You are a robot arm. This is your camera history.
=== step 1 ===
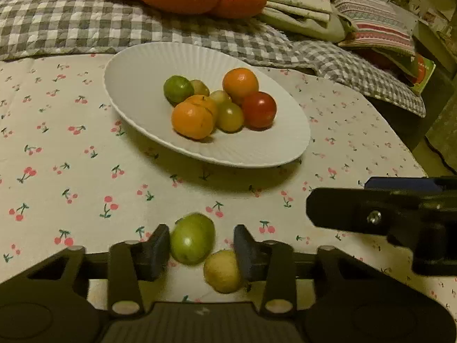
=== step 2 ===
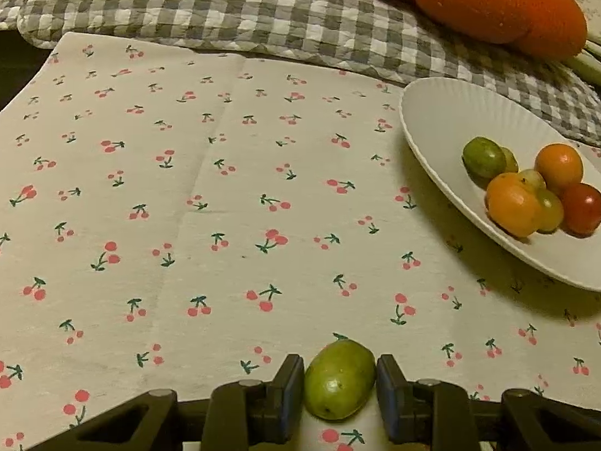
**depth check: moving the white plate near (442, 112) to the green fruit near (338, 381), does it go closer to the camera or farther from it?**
closer

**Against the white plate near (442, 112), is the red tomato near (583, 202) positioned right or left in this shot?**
right

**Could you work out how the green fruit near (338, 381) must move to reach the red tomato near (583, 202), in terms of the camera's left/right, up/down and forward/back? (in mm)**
right: 174; up: 91; forward: 100

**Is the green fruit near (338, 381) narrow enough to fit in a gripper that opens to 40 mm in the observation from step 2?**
Yes.

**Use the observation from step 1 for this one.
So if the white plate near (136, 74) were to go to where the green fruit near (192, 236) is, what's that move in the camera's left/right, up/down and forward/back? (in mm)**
right: 61; down: 138; back: 92

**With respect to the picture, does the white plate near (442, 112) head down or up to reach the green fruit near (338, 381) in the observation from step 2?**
down

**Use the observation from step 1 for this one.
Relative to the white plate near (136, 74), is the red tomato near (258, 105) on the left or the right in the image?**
right

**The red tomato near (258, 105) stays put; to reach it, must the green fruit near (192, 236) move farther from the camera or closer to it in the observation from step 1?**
farther

